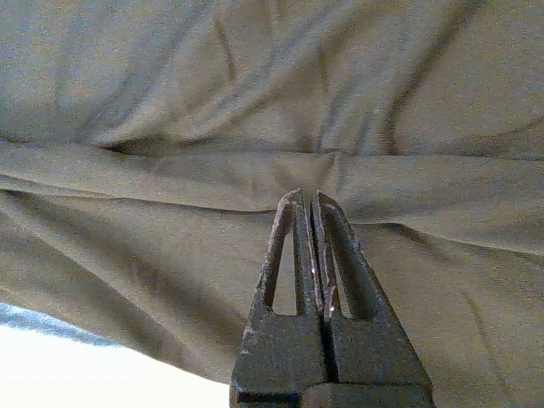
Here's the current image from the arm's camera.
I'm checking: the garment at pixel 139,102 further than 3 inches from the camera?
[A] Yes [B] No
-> [A]
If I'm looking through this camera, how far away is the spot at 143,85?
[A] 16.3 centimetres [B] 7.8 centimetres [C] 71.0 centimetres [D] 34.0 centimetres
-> [A]
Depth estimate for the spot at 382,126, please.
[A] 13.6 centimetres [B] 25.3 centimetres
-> [A]
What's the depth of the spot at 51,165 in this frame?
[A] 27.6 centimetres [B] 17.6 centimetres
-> [B]
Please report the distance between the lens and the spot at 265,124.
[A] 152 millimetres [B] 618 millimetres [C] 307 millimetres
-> [A]
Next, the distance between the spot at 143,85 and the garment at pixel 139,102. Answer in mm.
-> 8 millimetres
